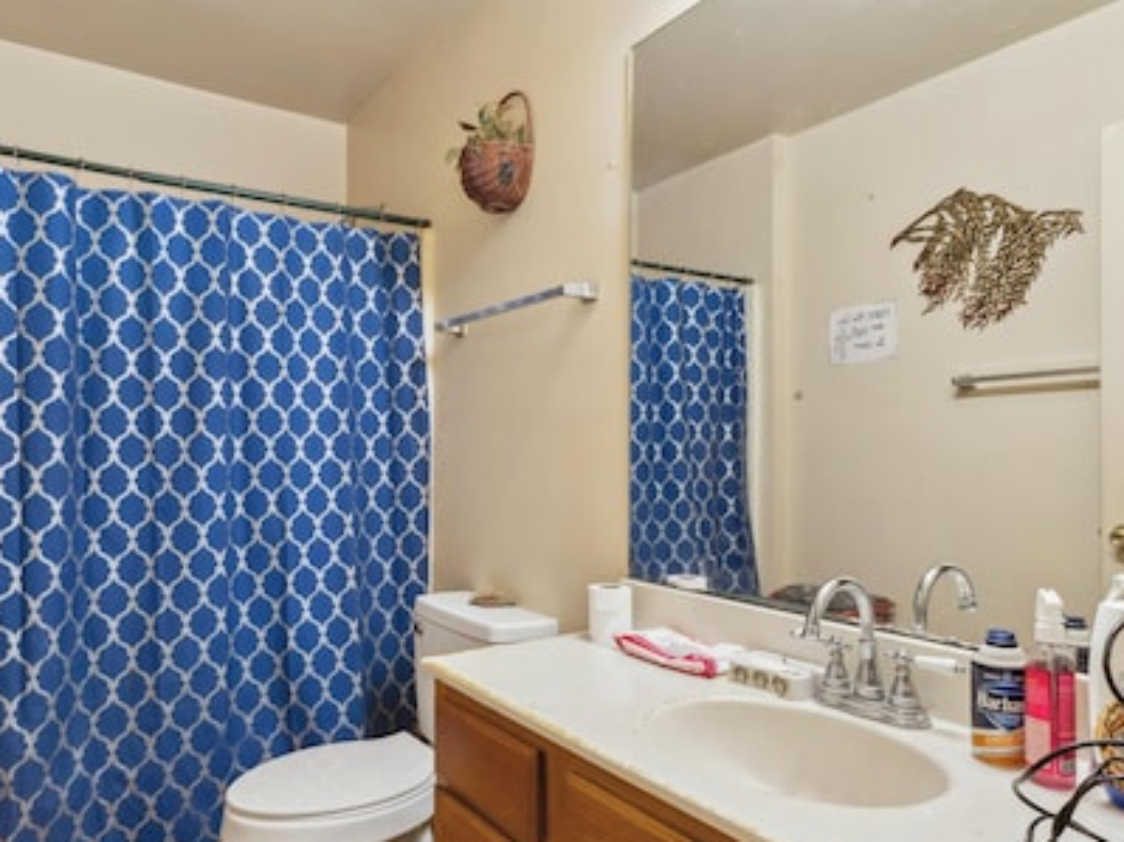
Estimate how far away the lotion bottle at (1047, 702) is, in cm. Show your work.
Opposite edges: (1051, 589), (1050, 789)
Actual size ≈ 23.5 cm
Size in pixels = √((1051 - 1050)² + (789 - 589)²) = 200 px
Focal length ≈ 790 px
Depth = focal length × actual size / size in pixels = 790 × 23.5 / 200 = 92.8 cm
